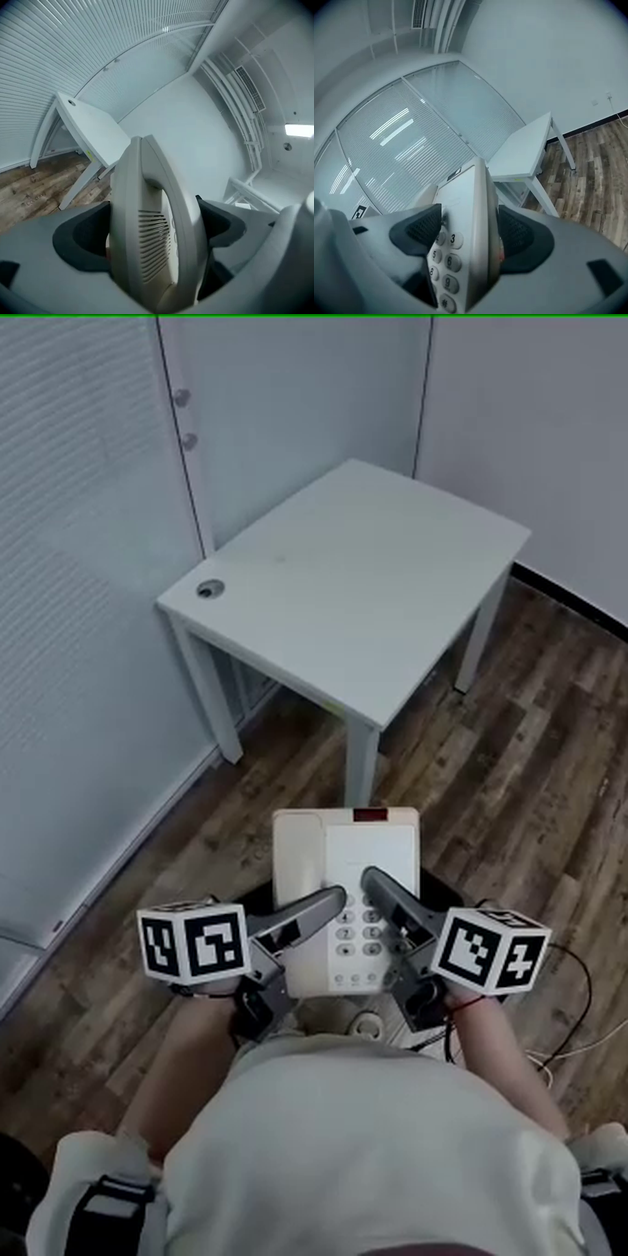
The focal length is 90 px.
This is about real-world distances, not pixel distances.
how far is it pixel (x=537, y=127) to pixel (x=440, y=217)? 880 mm.
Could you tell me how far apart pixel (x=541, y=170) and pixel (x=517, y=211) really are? 1559 mm.
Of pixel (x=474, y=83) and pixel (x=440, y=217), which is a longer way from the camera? Pixel (x=474, y=83).
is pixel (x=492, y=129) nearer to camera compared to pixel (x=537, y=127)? No.
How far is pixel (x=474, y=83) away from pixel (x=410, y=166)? 1492 mm.
